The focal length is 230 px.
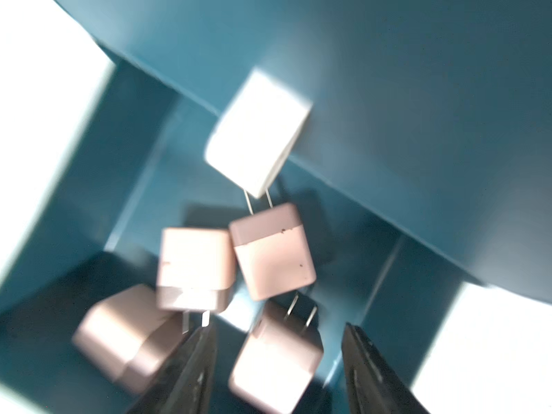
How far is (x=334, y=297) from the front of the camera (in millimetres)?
157

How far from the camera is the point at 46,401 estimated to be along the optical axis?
10.6 cm

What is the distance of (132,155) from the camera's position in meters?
0.15

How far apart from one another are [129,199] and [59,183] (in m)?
0.05

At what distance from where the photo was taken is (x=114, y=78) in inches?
4.75

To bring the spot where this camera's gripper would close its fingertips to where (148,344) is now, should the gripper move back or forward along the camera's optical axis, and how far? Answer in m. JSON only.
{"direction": "forward", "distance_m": 0.030}

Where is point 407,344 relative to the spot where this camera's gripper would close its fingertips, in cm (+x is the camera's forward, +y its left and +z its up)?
(1.6, -6.2, -1.2)

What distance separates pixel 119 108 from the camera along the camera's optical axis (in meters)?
0.13

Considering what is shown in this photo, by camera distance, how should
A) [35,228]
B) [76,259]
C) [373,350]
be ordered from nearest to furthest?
1. [373,350]
2. [35,228]
3. [76,259]

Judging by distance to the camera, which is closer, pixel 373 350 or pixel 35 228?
pixel 373 350

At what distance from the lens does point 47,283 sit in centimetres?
13.7

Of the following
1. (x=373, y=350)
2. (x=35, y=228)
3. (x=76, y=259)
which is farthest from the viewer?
(x=76, y=259)

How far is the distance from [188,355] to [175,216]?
10.8 cm

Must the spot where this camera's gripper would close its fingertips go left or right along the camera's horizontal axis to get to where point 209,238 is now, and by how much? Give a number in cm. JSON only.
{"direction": "left", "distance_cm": 4.2}

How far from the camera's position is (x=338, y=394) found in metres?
0.14

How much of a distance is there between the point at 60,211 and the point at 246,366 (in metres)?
0.13

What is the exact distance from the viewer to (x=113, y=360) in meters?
0.12

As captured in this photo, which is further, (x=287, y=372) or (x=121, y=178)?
(x=121, y=178)

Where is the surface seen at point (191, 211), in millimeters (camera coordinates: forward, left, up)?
(166, 59, -3)

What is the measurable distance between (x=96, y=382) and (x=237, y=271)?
0.09 m

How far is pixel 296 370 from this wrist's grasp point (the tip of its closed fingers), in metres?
0.05

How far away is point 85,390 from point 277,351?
0.316 ft

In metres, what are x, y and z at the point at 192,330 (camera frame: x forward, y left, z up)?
(0.146, 0.052, -0.072)

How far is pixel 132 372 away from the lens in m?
0.12

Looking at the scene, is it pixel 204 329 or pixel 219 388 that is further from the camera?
pixel 219 388

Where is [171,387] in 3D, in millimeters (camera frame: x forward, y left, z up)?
(63, 28, -46)

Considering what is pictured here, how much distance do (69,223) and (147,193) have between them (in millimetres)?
46
